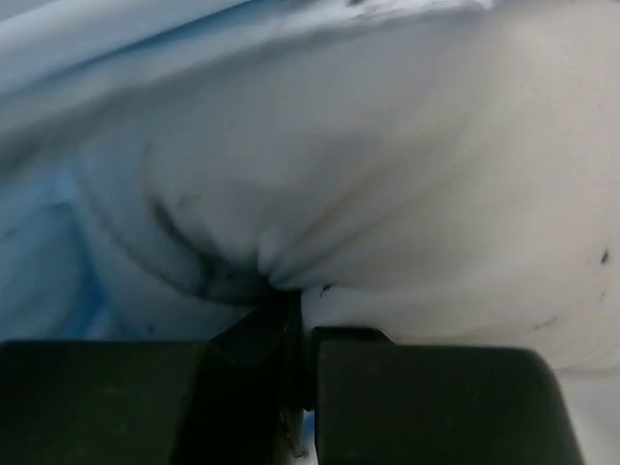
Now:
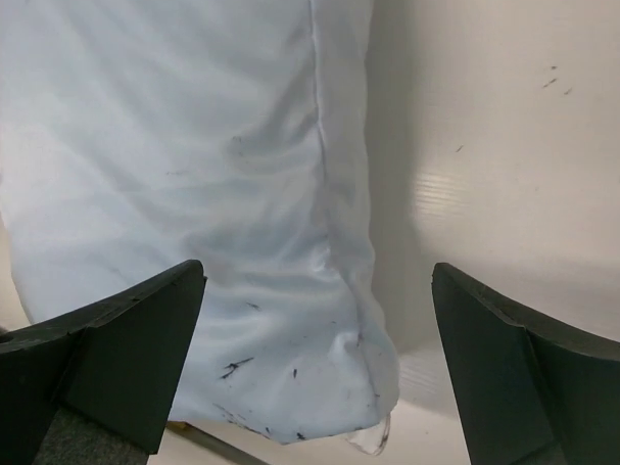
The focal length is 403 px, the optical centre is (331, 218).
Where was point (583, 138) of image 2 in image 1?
out of view
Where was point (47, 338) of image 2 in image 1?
on the gripper
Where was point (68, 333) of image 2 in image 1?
on the gripper
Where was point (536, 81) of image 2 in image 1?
out of view
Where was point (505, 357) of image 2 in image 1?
on the gripper
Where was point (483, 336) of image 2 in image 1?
on the gripper
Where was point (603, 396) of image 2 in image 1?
on the gripper
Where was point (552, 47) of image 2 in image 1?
out of view
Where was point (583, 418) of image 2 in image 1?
on the gripper
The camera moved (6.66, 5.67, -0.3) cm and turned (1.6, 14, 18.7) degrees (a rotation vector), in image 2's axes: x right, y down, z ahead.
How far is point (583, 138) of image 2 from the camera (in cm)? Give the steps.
Match in image 1: out of view, so can't triangulate
Estimated depth ≈ 29.6 cm
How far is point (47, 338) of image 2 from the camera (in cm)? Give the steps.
Match in image 1: it moves with the camera, so can't triangulate
Estimated depth ≈ 7.6 cm
